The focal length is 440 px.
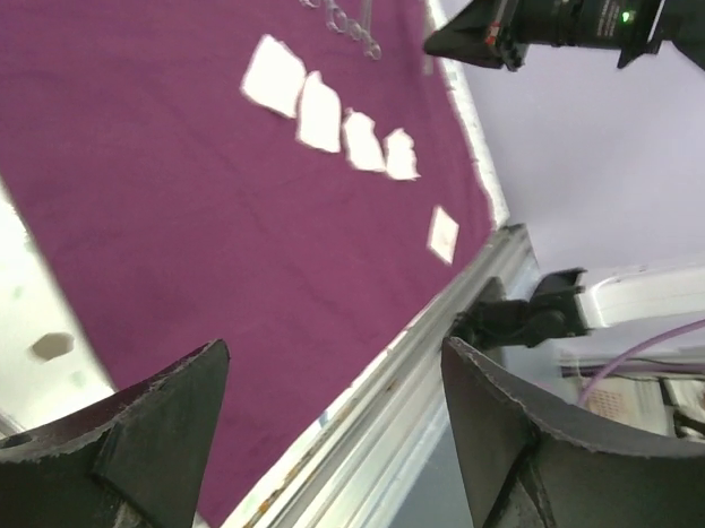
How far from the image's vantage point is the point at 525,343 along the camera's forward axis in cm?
55.6

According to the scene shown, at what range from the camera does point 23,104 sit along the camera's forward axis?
24.7cm

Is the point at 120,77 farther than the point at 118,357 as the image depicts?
Yes

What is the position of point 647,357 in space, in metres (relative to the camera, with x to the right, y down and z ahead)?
(0.511, 0.163, 0.746)

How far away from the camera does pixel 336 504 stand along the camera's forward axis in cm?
37.0

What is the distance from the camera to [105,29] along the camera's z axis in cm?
28.9

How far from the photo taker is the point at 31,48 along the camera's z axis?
0.254m

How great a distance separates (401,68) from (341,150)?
20.3 cm

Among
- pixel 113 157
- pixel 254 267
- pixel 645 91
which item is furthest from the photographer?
pixel 645 91

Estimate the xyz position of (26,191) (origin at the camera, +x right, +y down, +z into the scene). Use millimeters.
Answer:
(-177, -39, 240)

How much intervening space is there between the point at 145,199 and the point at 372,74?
33.7 cm

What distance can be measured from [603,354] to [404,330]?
0.547 meters

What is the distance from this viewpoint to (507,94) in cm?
75.4

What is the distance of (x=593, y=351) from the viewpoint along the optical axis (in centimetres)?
83.0

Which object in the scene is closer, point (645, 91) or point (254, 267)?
point (254, 267)

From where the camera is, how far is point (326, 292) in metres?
0.402

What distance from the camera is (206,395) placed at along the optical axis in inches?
4.89

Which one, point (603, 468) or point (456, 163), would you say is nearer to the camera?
point (603, 468)

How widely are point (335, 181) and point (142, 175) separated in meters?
0.193

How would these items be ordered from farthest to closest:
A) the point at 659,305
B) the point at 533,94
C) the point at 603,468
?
the point at 533,94, the point at 659,305, the point at 603,468

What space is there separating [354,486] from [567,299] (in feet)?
1.047

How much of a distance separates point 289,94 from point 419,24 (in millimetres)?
343

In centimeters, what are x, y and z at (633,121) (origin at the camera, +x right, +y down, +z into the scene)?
(43.7, -22.2, 67.6)
